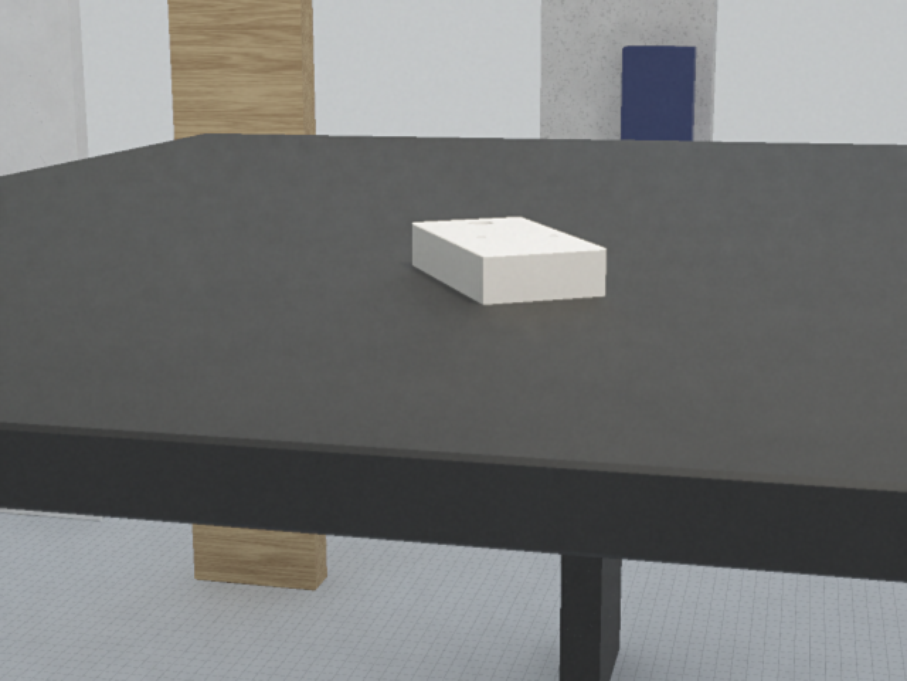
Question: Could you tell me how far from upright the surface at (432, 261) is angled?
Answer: approx. 0°

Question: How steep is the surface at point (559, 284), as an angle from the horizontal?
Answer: approx. 90°

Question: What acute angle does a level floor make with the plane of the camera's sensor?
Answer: approx. 77°

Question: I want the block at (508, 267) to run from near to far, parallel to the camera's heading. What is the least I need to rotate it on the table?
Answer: approx. 18°

